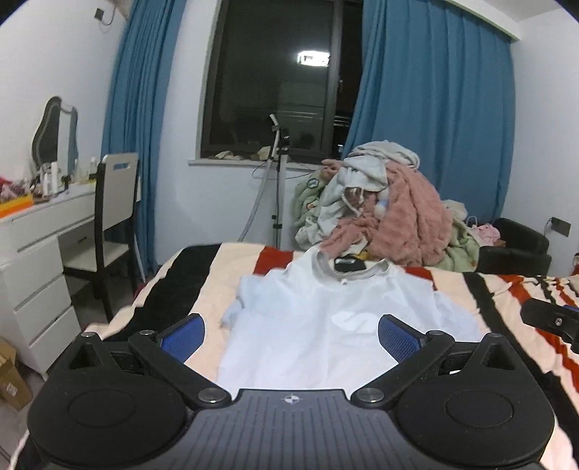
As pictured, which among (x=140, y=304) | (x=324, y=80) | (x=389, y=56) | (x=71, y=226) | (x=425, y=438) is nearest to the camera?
(x=425, y=438)

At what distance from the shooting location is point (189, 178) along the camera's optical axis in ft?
5.69

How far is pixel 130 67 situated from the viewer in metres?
1.29

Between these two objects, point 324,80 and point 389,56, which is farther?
point 324,80

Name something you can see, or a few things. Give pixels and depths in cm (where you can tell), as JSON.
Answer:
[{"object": "white dresser", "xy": [40, 253]}, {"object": "white t-shirt", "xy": [326, 325], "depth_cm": 47.8}, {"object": "striped bed", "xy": [507, 307], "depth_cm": 58.4}, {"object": "dark window", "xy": [275, 80]}]

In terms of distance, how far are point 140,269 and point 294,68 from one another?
5.897 ft

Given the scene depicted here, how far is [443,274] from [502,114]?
6.052ft

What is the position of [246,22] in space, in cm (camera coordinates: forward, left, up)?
(141.1, 33.7, 167.1)

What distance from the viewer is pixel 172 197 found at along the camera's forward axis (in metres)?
1.77

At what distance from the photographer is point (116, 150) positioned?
4.913 ft

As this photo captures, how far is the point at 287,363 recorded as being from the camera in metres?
0.38

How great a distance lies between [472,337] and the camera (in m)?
0.47

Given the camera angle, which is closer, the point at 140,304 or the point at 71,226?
the point at 140,304

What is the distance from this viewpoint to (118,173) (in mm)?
1036

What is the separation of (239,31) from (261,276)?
1892 mm

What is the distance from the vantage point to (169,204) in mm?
1779

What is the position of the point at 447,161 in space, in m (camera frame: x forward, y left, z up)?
(1.606, -1.088, 0.637)

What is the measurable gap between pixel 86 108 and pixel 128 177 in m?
0.77
